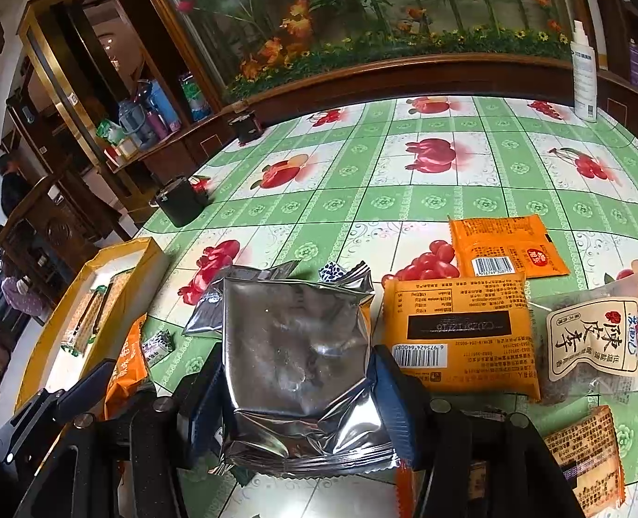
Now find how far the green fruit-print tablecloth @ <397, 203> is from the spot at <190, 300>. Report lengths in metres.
~0.224 metres
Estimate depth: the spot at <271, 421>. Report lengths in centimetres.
~8.8 centimetres
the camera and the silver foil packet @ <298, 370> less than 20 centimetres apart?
yes
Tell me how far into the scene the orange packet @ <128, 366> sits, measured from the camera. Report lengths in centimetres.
~10.8 centimetres
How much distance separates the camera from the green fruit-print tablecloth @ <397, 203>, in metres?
~0.262 metres
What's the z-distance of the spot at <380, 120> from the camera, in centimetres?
~42.9 centimetres
